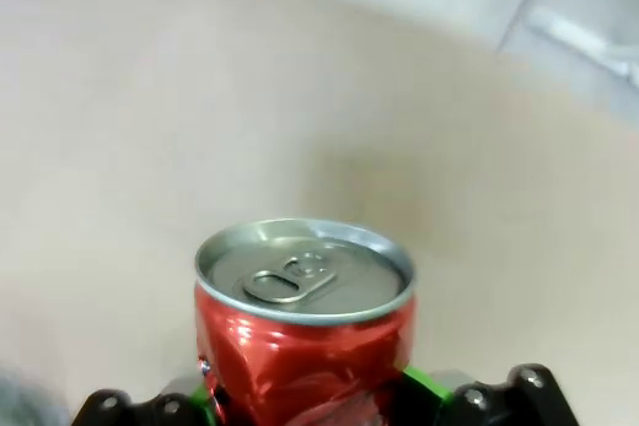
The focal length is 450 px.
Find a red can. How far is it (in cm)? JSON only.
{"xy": [307, 300], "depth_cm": 11.3}
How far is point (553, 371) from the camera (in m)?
0.24
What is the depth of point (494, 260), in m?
0.22
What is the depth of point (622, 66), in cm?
17.7
